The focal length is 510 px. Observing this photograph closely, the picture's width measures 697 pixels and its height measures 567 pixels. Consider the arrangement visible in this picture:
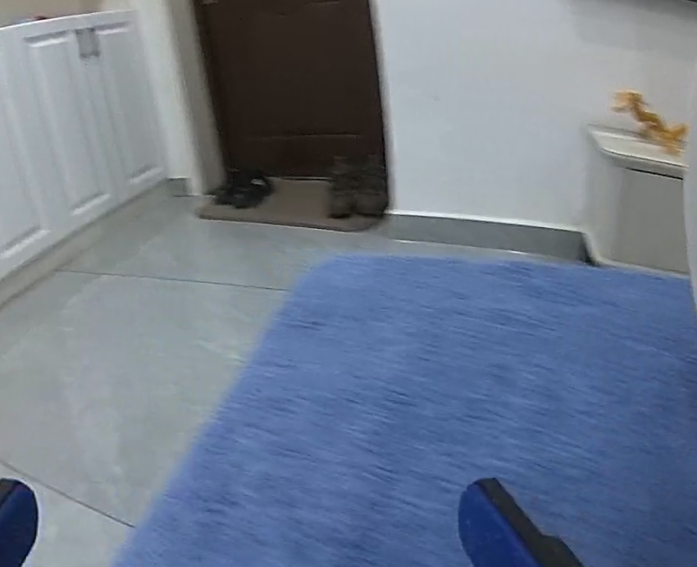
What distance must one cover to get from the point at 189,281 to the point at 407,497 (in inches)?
55.14

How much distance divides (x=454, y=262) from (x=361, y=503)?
23.5 centimetres

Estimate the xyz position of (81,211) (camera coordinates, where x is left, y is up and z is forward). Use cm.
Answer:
(100.8, 30.0, 173.1)

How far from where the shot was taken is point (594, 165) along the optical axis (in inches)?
47.66

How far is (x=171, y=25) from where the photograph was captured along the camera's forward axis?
6.259ft

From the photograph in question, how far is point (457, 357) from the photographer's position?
11.65 inches

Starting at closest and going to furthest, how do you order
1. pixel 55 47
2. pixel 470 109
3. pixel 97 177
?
pixel 470 109 < pixel 55 47 < pixel 97 177

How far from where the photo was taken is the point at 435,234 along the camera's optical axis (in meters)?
1.563

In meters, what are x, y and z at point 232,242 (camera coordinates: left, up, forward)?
(0.403, 0.147, 1.734)

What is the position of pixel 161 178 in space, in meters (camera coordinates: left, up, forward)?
(0.851, 0.504, 2.196)

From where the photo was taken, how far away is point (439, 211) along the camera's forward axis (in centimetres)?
154.2

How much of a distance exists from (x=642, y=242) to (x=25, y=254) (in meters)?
1.866

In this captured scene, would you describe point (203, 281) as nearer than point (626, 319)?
No

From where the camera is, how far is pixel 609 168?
1.050 meters

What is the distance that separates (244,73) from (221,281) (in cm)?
116.4

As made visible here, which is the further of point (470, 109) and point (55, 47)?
point (55, 47)

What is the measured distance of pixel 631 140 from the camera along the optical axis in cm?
110.1

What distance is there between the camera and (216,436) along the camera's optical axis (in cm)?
24.4

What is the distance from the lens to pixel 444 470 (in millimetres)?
220

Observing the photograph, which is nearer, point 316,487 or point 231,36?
point 316,487

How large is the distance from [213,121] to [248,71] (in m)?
0.301

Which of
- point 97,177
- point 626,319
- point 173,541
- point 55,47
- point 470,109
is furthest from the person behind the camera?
point 97,177

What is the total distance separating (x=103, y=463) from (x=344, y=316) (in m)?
0.770
